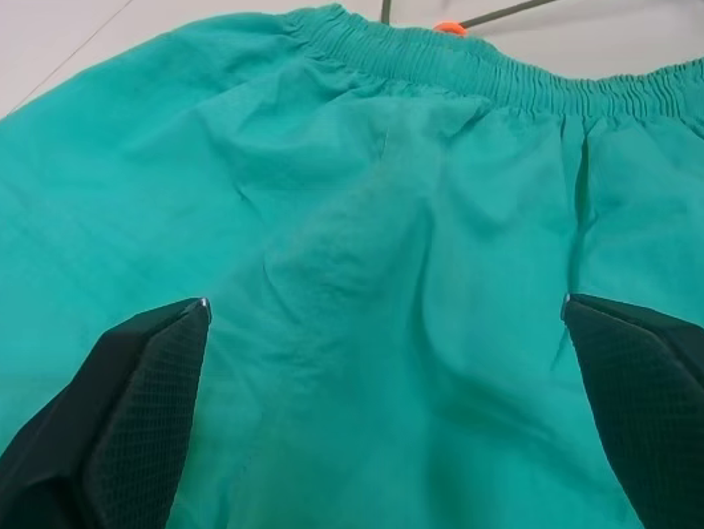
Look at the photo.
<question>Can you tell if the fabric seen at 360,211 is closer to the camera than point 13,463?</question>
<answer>no</answer>
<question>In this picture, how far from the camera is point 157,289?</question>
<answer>18.1 cm</answer>
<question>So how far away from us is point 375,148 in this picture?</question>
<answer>20.9 cm</answer>
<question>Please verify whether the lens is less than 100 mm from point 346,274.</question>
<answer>no</answer>
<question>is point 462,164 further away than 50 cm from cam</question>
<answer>no</answer>
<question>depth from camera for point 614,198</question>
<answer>19.4 cm</answer>
